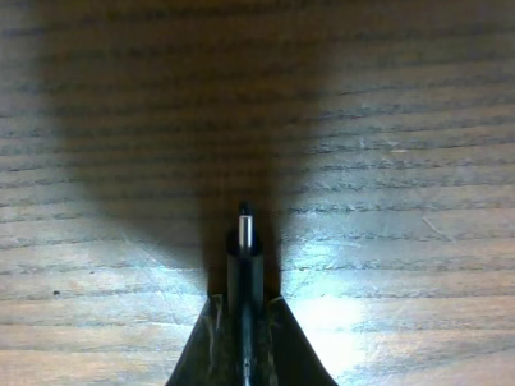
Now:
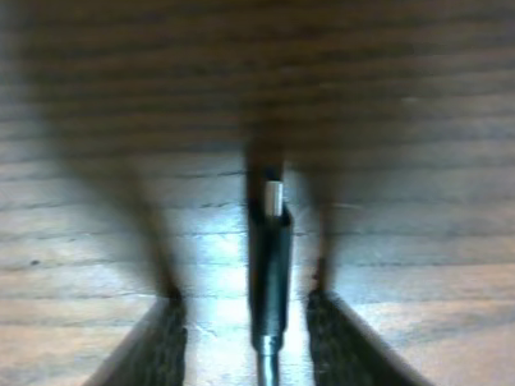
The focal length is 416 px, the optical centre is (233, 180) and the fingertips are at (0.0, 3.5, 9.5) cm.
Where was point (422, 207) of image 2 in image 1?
[413, 244]
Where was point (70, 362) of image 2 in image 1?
[84, 385]
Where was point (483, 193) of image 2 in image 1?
[470, 232]
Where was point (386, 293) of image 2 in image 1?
[383, 322]
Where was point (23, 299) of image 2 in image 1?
[43, 326]
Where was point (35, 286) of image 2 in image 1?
[54, 314]
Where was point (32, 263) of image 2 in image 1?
[53, 293]
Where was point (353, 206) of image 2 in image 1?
[350, 243]
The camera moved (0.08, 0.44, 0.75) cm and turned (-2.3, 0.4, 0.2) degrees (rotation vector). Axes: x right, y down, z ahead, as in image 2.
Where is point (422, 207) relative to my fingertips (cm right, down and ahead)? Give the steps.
Same point in image 1: (413, 244)
Lens distortion: small
Corrected for the turn = (413, 244) rotated by (2.3, -0.4, -0.2) degrees = (409, 226)
Parallax in y = 226 - 207 = 19 px
Pixels from centre = 226 - 180 = 46 px
Depth = (focal length * move down - pixels from centre * move ahead) / parallax = (416 * 0.44 - 46 * 0.75) / 19 = (183.04 - 34.5) / 19 = 148.54 / 19 = 7.8 cm
Right of the camera = (x - centre x) * depth / focal length = (422 - 233) * 7.8 / 416 = 3.5 cm
Down from the camera = (y - centre y) * depth / focal length = (207 - 180) * 7.8 / 416 = 0.5 cm
From the fingertips = (right, down, depth) - fingertips = (3.5, 0.5, 7.8) - (0.0, 3.5, 9.5) = (3.5, -3.0, -1.7) cm
Between the fingers? no
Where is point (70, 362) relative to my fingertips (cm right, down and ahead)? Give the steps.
Same point in image 1: (84, 385)
Lens distortion: small
Corrected for the turn = (84, 385) rotated by (2.3, -0.4, -0.2) degrees = (84, 366)
Parallax in x = 84 - 70 = 14 px
Pixels from centre = 84 - 233 = -149 px
Depth = (focal length * move right - pixels from centre * move ahead) / parallax = (416 * 0.08 - (-149) * 0.75) / 14 = (33.28 - (-111.75)) / 14 = 145.03 / 14 = 10.4 cm
Right of the camera = (x - centre x) * depth / focal length = (70 - 233) * 10.4 / 416 = -4.1 cm
Down from the camera = (y - centre y) * depth / focal length = (362 - 180) * 10.4 / 416 = 4.5 cm
From the fingertips = (right, down, depth) - fingertips = (-4.1, 4.5, 10.4) - (0.0, 3.5, 9.5) = (-4.1, 1.0, 0.9) cm
Between the fingers? maybe
